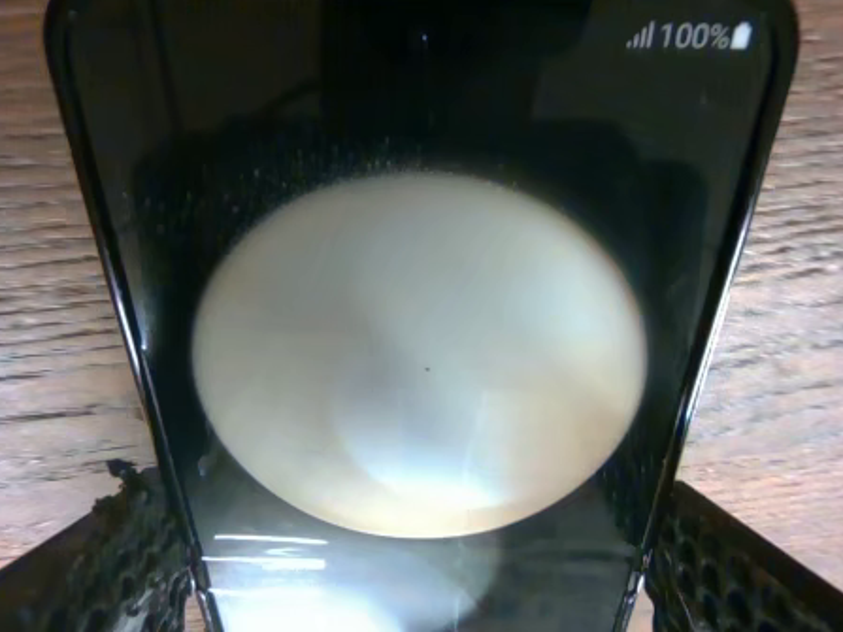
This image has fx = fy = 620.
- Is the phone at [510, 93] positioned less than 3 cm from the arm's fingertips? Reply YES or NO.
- NO
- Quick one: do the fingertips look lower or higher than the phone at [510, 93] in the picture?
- lower
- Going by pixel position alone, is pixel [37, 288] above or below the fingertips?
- above
